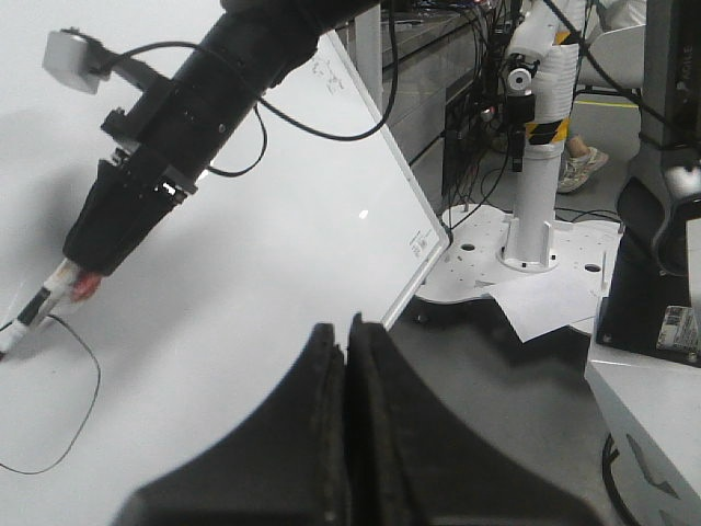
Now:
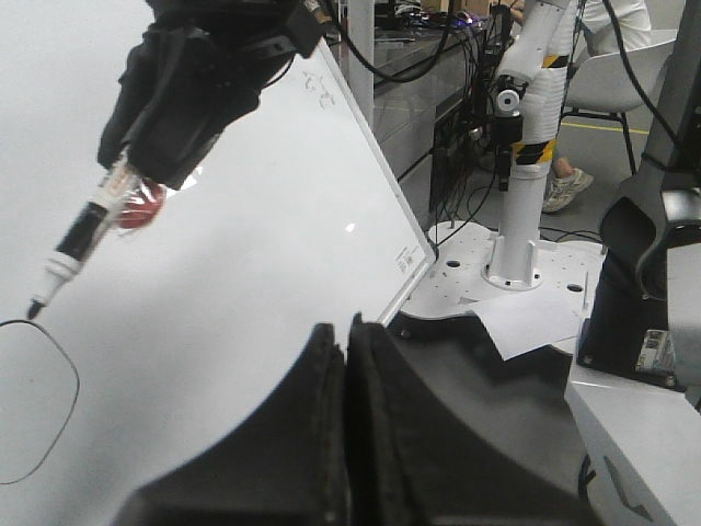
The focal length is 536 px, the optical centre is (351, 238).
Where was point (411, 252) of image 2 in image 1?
[424, 236]
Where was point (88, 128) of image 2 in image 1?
[98, 121]
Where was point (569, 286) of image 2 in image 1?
[586, 266]
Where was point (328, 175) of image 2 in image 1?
[339, 161]
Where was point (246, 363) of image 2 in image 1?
[264, 350]
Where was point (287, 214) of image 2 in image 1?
[299, 201]
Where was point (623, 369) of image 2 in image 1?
[643, 347]
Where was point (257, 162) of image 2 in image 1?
[268, 150]
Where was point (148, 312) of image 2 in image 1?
[165, 303]
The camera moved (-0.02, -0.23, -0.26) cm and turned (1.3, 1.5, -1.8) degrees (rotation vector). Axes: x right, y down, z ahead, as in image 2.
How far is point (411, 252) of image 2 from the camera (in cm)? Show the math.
In image 1: (424, 236)
Lens distortion: small
Corrected for the turn = (424, 236) rotated by (-1.3, -1.5, 1.8) degrees = (410, 250)
Parallax in y = 250 - 252 = -2 px, too small to triangulate
Estimated depth ≈ 86.2 cm
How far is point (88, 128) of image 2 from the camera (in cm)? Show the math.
In image 1: (98, 121)
Lens distortion: small
Corrected for the turn = (98, 121) rotated by (-1.3, -1.5, 1.8) degrees = (86, 124)
Parallax in y = 124 - 128 = -4 px, too small to triangulate
Estimated depth ≈ 46.6 cm
